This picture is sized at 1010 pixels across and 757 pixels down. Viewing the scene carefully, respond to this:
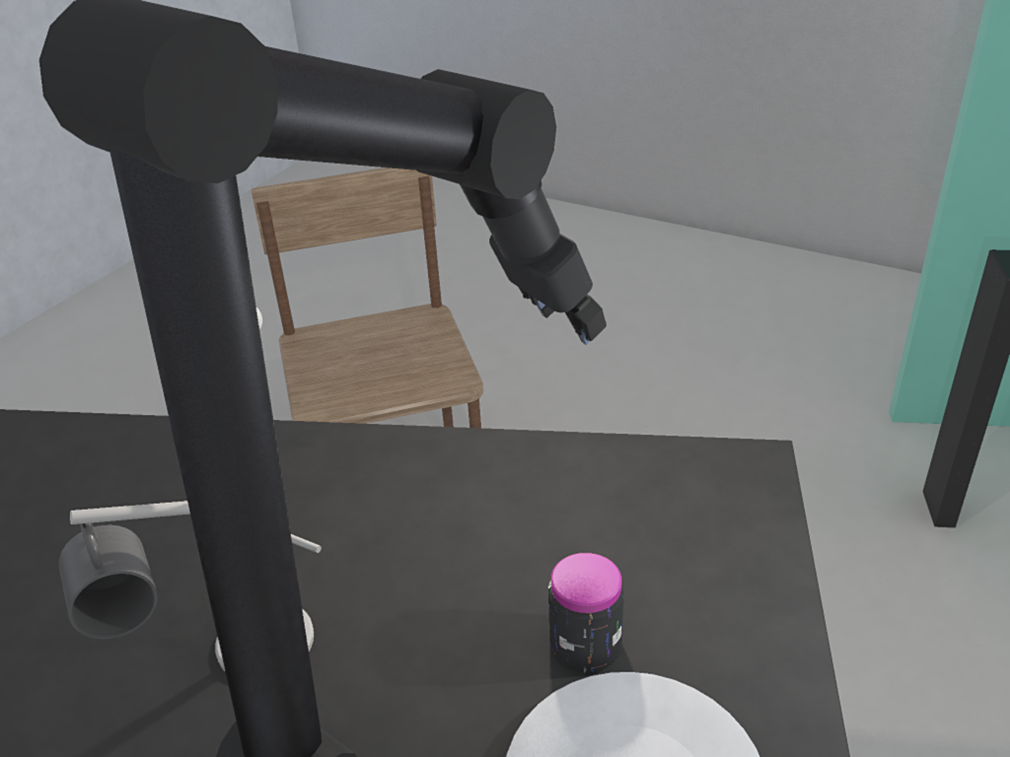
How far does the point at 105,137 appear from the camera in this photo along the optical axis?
0.56 m

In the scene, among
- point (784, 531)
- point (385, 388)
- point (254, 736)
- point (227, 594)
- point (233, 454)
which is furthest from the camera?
point (385, 388)

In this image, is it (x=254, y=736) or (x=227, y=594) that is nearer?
(x=227, y=594)

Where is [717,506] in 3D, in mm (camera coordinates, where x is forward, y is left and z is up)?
(1311, -283, -170)

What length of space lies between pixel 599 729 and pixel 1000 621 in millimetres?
1568

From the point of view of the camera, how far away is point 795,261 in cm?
356.4

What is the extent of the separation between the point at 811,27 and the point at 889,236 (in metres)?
0.77

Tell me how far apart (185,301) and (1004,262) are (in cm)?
195.7

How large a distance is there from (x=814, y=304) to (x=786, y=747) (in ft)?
8.24

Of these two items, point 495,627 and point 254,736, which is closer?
point 254,736

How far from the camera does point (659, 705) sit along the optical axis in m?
1.05

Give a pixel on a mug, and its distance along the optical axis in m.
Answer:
(111, 593), 1.043 m

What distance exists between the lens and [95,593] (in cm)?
103.9

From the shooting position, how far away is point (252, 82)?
56.4 cm

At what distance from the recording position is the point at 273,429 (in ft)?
2.32

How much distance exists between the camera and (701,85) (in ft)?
11.44

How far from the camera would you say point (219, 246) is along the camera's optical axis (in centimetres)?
60.4

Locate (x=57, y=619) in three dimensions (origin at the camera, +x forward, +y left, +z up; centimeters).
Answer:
(120.2, 54.7, -29.5)
